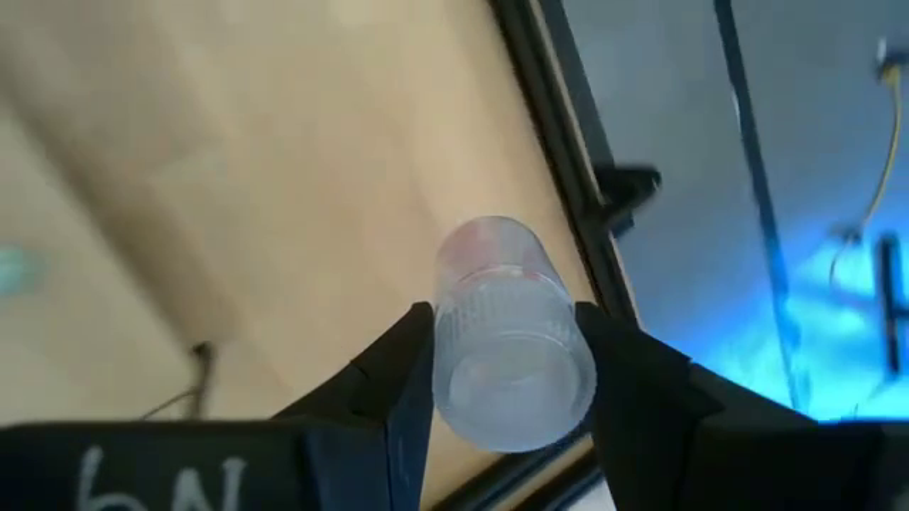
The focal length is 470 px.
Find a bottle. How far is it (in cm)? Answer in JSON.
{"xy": [513, 368], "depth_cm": 8.4}
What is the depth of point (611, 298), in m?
0.385
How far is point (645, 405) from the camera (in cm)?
7.1
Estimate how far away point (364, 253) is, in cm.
31.1
